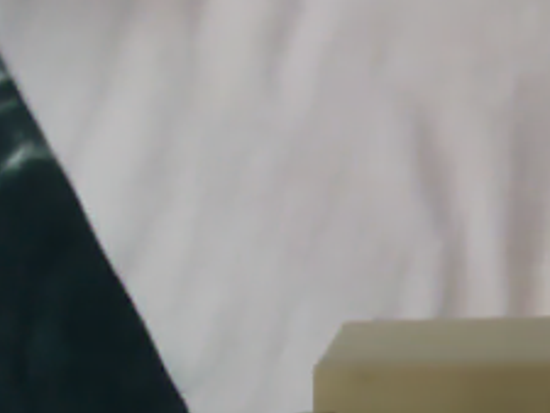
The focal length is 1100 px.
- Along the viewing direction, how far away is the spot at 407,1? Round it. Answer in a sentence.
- From where the picture was taken, the spot at 407,1 is about 45 centimetres away.
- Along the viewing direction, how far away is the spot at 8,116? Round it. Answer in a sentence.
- From where the picture was taken, the spot at 8,116 is about 48 centimetres away.
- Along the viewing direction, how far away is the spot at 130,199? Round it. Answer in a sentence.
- From where the picture was taken, the spot at 130,199 is about 47 centimetres away.
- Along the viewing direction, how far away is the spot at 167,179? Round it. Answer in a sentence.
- From where the picture was taken, the spot at 167,179 is about 46 centimetres away.
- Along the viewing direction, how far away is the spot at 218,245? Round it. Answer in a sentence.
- From where the picture was taken, the spot at 218,245 is about 46 centimetres away.
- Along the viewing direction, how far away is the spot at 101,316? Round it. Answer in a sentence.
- From where the picture was taken, the spot at 101,316 is about 47 centimetres away.
